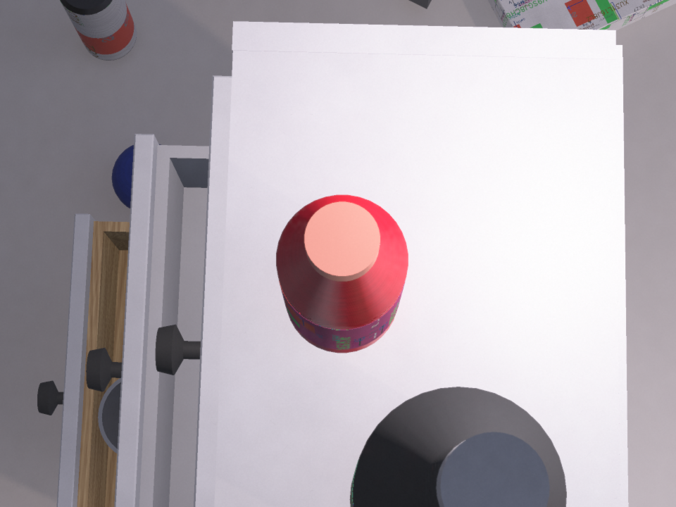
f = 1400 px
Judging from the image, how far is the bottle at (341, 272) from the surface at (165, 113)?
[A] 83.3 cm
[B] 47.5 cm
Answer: A
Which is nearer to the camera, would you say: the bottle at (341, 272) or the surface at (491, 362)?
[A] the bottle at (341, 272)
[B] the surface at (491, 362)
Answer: A
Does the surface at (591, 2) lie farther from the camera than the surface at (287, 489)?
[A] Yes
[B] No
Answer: A
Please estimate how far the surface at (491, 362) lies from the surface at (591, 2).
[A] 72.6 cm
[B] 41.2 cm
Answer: A
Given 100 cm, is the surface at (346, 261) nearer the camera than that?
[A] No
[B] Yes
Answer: B
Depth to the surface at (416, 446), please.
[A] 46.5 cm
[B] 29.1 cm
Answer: A
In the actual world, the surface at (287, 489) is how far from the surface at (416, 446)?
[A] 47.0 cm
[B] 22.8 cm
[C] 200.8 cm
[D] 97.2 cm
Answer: B
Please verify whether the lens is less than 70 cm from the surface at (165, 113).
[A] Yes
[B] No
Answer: B
